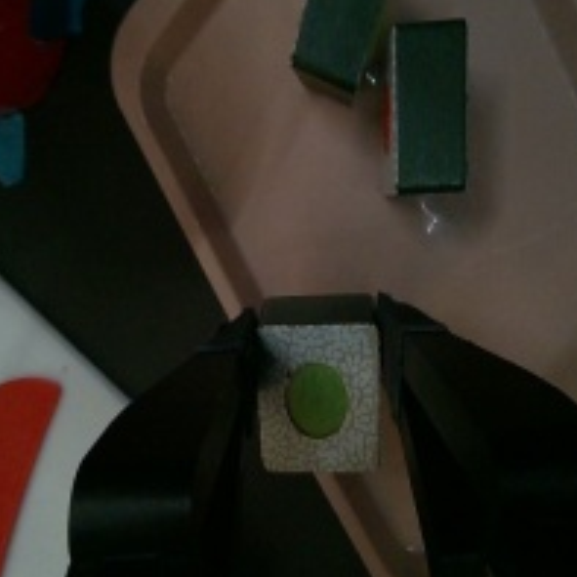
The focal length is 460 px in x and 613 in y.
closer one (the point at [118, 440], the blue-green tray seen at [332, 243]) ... not visible
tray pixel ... [546, 341]
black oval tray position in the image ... not in view
